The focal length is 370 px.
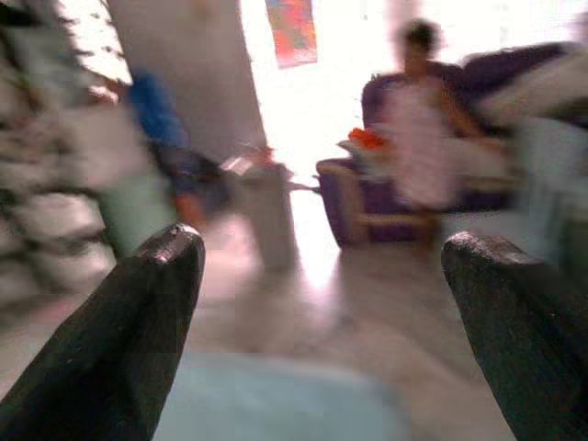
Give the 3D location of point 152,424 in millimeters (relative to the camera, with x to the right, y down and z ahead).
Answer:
(-29, 41, 75)

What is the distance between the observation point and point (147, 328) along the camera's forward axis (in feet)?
0.214

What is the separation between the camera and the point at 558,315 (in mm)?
64

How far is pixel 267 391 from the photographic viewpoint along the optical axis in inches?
16.22

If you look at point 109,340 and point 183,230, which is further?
point 183,230

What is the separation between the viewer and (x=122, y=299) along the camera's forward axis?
2.54 inches

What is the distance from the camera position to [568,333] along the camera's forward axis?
2.41 inches

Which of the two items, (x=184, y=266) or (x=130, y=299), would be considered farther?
(x=184, y=266)

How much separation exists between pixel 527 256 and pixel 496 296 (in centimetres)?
1.3

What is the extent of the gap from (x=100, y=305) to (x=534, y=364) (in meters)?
0.078

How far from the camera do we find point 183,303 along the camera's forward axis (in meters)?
0.083

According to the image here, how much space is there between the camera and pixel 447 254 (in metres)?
0.107

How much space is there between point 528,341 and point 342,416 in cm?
36.4

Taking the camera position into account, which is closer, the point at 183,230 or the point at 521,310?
the point at 521,310

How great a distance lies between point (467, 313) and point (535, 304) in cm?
2.8

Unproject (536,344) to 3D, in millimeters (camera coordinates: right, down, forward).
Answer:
(43, 22, 67)

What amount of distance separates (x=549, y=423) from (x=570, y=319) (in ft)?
0.063

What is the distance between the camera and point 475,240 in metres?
0.094

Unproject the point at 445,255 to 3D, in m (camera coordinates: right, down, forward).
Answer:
(0.045, 0.011, 0.111)

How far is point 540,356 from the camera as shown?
0.066 metres
